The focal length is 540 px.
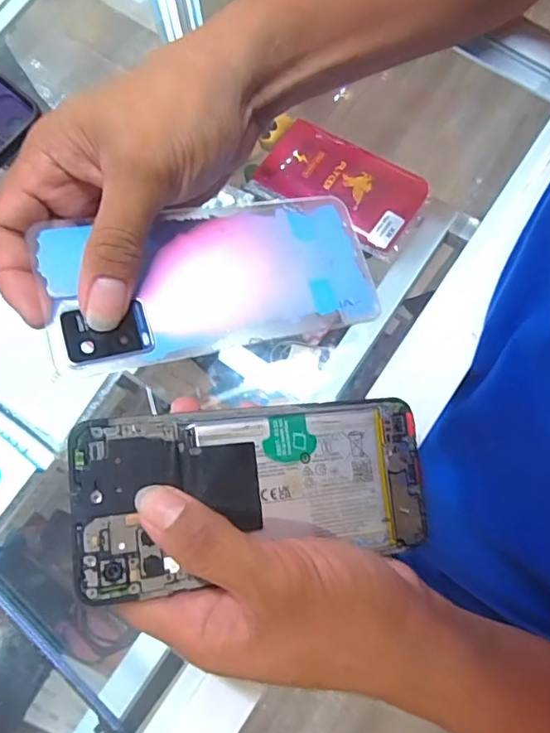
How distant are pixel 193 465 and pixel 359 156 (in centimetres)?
41.8

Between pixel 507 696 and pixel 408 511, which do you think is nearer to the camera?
pixel 507 696

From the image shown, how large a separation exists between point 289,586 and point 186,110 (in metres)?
0.187

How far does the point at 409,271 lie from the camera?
1.713ft

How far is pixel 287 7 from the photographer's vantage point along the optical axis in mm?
243

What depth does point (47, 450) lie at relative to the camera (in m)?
0.474

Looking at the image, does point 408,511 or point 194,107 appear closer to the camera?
point 194,107

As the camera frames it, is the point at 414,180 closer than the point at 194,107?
No

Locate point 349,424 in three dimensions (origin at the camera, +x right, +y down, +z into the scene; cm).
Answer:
(3.5, 2.7, 25.5)

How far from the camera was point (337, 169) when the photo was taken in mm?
532

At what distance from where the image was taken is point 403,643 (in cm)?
20.0

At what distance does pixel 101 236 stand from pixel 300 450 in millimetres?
124

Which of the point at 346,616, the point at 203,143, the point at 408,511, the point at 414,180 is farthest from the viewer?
the point at 414,180

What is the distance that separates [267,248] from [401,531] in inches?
5.93

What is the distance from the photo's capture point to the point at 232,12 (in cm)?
23.9

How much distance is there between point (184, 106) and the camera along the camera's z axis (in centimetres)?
21.5

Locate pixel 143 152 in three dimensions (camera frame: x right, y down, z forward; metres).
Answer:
(-0.051, -0.083, 0.208)

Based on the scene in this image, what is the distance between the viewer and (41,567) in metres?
0.717

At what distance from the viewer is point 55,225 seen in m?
0.236

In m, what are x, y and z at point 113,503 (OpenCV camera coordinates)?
(-0.065, 0.055, 0.218)

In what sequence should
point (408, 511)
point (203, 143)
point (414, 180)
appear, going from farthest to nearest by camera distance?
point (414, 180) → point (408, 511) → point (203, 143)

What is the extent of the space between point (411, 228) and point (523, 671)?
0.398 meters

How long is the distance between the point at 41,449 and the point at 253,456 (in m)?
0.308
